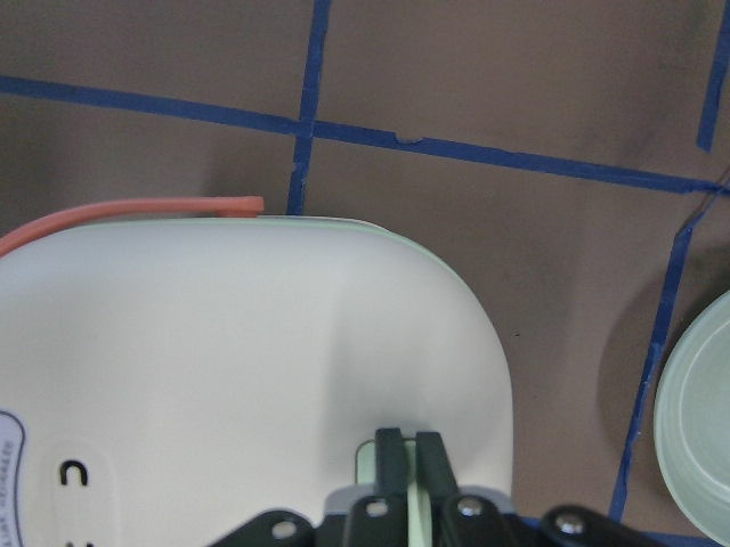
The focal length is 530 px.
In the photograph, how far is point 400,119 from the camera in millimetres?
318

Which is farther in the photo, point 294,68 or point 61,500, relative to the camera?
point 294,68

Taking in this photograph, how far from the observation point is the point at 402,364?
16.3cm

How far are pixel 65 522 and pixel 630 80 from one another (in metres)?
0.353

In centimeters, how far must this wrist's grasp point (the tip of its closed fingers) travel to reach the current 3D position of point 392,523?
5.1

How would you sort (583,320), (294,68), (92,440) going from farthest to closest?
(583,320) → (294,68) → (92,440)

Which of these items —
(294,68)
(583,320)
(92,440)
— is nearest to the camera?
(92,440)

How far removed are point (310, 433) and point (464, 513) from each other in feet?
0.204

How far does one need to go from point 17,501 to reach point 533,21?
0.335 meters

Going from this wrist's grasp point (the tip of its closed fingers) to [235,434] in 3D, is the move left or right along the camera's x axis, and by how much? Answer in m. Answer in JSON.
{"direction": "left", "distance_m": 0.052}

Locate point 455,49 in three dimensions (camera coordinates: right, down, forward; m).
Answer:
(0.050, -0.131, 0.313)

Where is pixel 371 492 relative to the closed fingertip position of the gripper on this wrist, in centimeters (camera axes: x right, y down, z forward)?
(-1.1, -0.4, -2.8)

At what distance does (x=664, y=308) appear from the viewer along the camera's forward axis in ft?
1.112

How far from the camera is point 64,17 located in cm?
30.6

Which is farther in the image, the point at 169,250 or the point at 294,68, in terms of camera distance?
the point at 294,68

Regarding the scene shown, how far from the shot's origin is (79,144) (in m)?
0.316

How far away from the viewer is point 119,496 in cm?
15.9

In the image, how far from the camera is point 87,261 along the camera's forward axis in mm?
161

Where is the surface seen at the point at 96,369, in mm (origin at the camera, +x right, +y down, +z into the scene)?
(-82, 30, 157)

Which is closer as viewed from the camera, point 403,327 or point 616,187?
point 403,327

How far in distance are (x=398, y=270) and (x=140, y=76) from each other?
0.771ft

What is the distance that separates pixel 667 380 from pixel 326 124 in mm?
262

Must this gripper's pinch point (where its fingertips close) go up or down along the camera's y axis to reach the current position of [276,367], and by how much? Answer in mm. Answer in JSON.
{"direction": "up", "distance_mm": 30}

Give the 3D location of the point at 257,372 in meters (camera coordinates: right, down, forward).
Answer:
(-0.035, 0.031, 0.160)

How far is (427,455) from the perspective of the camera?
0.470 feet

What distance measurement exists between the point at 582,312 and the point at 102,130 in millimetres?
318

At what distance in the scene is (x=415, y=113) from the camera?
1.043ft
